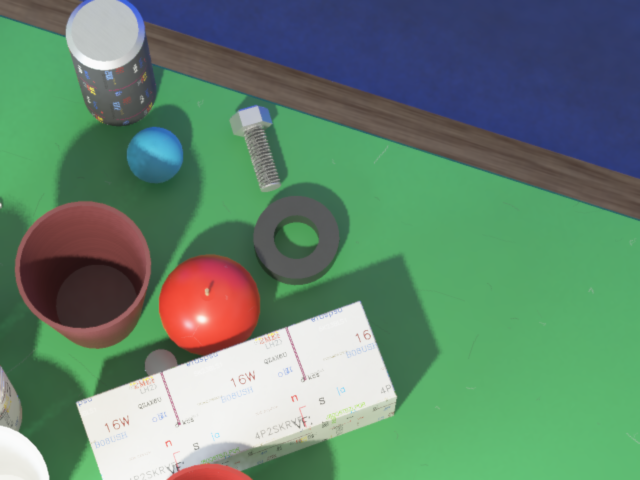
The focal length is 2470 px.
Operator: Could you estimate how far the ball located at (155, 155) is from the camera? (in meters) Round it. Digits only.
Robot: 1.7
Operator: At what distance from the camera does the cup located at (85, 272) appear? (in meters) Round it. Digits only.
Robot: 1.7
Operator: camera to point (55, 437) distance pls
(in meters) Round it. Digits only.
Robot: 1.7
